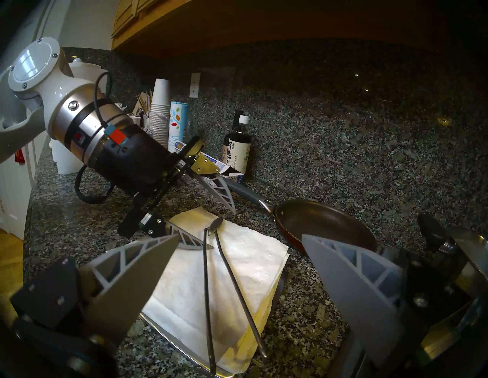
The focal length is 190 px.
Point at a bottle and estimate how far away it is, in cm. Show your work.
Position in the image: (239, 138)
Edge pixels: (228, 142), (250, 145)
Apparent size = sqrt((250 - 228)^2 + (145 - 142)^2) = 22 px
True size ≈ 6.6 cm
Distance from the camera = focal length * true size / apparent size = 190 * 6.6 / 22 = 57.0 cm
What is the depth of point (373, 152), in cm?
40.6
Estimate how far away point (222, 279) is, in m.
0.193
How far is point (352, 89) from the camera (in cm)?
41.1
